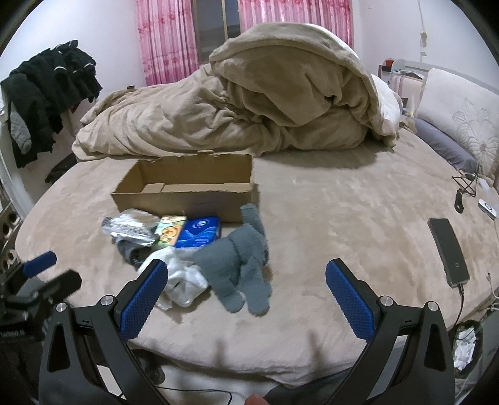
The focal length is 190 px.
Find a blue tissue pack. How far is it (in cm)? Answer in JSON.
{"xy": [199, 232], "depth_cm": 26.9}
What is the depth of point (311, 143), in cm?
49.6
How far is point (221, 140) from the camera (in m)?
0.479
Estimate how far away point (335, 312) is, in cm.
19.0
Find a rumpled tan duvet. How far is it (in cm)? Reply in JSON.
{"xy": [249, 109], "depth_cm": 44.5}
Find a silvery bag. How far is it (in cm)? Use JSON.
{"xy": [130, 225], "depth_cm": 24.4}
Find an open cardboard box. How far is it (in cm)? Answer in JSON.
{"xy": [187, 196], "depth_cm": 27.6}
